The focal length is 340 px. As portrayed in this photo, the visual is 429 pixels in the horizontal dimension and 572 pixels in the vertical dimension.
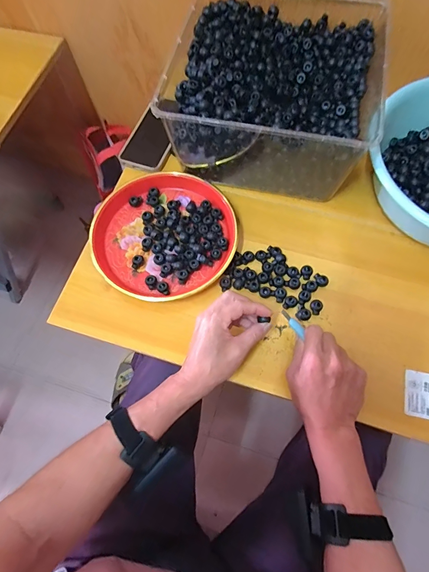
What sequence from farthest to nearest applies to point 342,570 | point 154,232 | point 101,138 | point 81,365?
point 81,365 > point 101,138 > point 154,232 > point 342,570

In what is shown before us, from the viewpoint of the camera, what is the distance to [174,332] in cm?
48.3

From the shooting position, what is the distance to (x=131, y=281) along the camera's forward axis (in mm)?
509

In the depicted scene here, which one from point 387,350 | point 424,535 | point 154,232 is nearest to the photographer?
point 387,350

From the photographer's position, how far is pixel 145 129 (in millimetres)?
599

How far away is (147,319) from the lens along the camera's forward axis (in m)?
0.488

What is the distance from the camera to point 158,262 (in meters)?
0.508

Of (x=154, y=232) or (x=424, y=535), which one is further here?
(x=424, y=535)

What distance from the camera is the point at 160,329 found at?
484 mm

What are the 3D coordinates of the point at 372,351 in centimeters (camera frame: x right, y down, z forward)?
(22.2, 9.3, 47.0)

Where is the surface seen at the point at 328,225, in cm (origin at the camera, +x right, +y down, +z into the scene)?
(18.0, -9.4, 53.8)

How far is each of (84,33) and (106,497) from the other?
2.652 ft

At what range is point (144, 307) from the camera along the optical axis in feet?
1.612

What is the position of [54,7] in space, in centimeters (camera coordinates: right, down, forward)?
(-30.0, -52.0, 65.2)

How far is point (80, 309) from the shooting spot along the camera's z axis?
1.622 feet

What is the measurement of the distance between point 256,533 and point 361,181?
0.549 metres

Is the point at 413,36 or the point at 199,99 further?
the point at 413,36

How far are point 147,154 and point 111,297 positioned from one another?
0.868 ft

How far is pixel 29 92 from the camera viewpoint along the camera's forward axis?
0.655 meters

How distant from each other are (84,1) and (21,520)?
80.2cm

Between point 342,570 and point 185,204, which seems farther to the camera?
point 185,204

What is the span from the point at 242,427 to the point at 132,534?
17.69 inches

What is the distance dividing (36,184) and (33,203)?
2.47 inches
